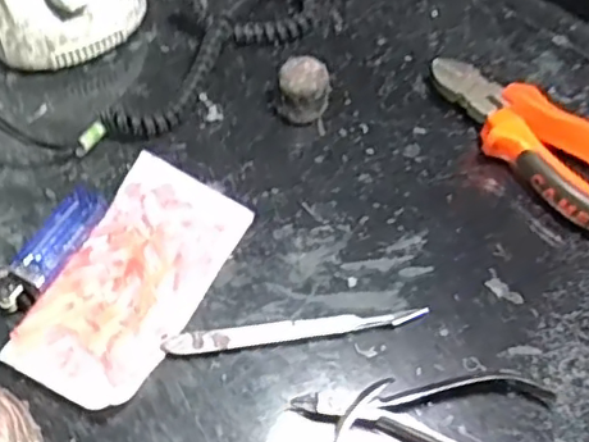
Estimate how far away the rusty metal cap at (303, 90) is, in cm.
46.3
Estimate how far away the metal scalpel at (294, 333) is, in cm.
40.4
